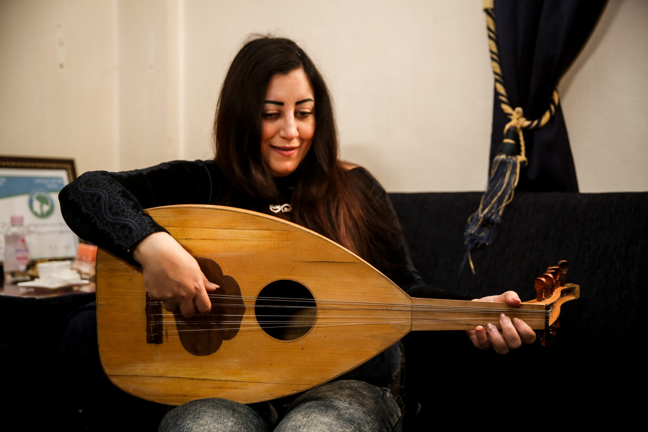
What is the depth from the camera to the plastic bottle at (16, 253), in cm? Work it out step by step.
Edges: (15, 215), (16, 282)
Physical size parallel to the image plane ~ 25.6 cm
Apparent size = sqrt((16 - 15)**2 + (282 - 215)**2) = 67 px
Focal length ~ 450 px
Distance from the camera = focal length * physical size / apparent size = 450 * 25.6 / 67 = 171.9 cm
